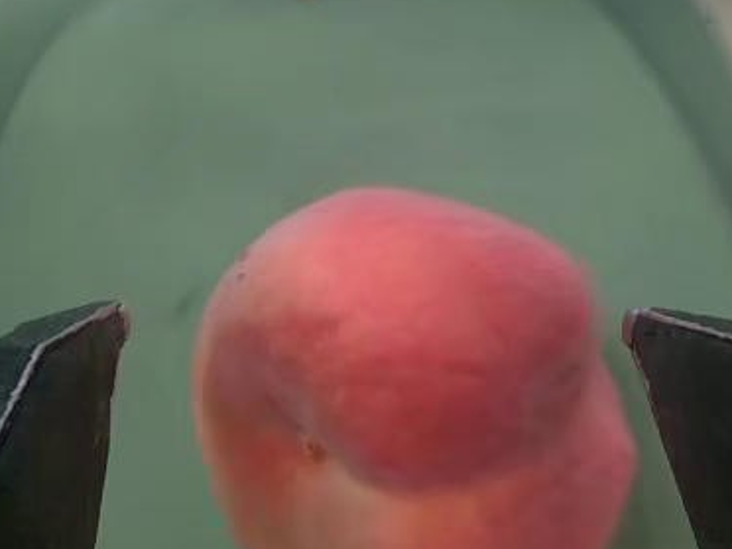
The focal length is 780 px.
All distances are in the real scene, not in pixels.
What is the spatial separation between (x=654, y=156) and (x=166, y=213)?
0.112 m

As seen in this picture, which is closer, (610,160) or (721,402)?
(721,402)

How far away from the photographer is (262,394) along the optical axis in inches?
4.42

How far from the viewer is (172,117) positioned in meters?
0.183

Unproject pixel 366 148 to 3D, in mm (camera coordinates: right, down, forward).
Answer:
(0, -29, 180)

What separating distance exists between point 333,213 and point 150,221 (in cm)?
6.9

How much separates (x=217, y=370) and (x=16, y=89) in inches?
4.35

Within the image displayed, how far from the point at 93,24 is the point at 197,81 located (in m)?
0.035

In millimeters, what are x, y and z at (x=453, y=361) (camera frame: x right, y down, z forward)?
(11, 11, 98)

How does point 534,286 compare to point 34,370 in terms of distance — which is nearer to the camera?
point 34,370

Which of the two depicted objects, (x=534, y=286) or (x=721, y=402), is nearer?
(x=721, y=402)

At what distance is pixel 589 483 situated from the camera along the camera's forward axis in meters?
0.114

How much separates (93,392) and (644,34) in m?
0.164

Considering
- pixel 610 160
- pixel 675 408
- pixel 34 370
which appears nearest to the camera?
pixel 34 370

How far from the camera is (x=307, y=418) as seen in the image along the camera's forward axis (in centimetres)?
10.7

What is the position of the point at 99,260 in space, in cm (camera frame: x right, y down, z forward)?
(-5.8, -0.3, 16.6)

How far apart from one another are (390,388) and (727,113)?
13.0cm

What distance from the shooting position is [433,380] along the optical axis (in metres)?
0.098

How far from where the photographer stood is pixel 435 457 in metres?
0.100

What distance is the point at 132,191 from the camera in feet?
0.571

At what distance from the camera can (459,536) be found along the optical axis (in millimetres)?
105

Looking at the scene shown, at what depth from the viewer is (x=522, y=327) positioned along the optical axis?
0.102 metres

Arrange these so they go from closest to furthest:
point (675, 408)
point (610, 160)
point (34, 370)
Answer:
point (34, 370)
point (675, 408)
point (610, 160)
